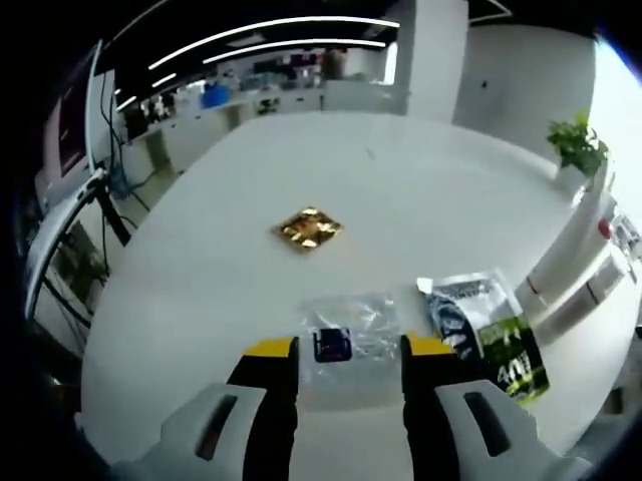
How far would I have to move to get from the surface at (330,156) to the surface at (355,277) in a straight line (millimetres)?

~297 mm

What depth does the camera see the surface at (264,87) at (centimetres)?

~333.0 cm

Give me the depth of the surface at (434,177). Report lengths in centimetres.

~35.9 cm

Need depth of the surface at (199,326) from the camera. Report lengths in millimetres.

~152 mm

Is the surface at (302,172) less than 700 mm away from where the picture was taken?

yes

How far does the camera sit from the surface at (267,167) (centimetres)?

~37.0 cm

